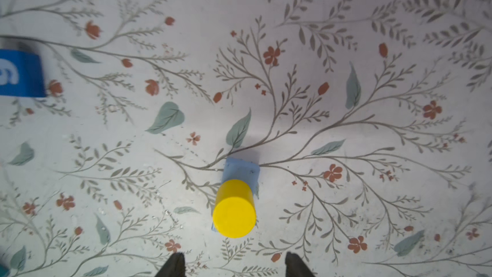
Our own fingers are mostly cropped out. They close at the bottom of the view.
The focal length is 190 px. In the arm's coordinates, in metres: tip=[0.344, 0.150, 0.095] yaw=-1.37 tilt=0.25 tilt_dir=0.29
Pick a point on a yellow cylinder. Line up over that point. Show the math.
Yellow cylinder: pixel (234, 209)
Spot straight below the gripper: (234, 222)
Error right in the image ≈ 0.001 m
Error up in the image ≈ 0.009 m
Image right, in the arm's axes = (cos(yaw), sin(yaw)) = (cos(-1.37), sin(-1.37)) = (0.199, -0.980)
Image up, in the arm's axes = (-sin(yaw), cos(yaw)) = (0.980, 0.199)
Move = error right × image right + error up × image up = 0.001 × (0.199, -0.980) + 0.009 × (0.980, 0.199) = (0.009, 0.001) m
New position = tip + move = (0.344, 0.150) + (0.009, 0.001) = (0.353, 0.151) m
Distance to move = √(0.009² + 0.001²) = 0.009 m
Lined up before the move (within 0.02 m)? 0.009 < 0.02, so yes
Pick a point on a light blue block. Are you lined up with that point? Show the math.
Light blue block: pixel (241, 169)
Spot straight below the gripper: (234, 222)
Error right in the image ≈ 0.006 m
Error up in the image ≈ 0.025 m
Image right, in the arm's axes = (cos(yaw), sin(yaw)) = (cos(-1.37), sin(-1.37)) = (0.199, -0.980)
Image up, in the arm's axes = (-sin(yaw), cos(yaw)) = (0.980, 0.199)
Move = error right × image right + error up × image up = 0.006 × (0.199, -0.980) + 0.025 × (0.980, 0.199) = (0.026, -0.001) m
New position = tip + move = (0.344, 0.150) + (0.026, -0.001) = (0.370, 0.149) m
Distance to move = √(0.026² + (-0.001)²) = 0.026 m
Lined up (within 0.02 m)? 0.026 ≥ 0.02, so no
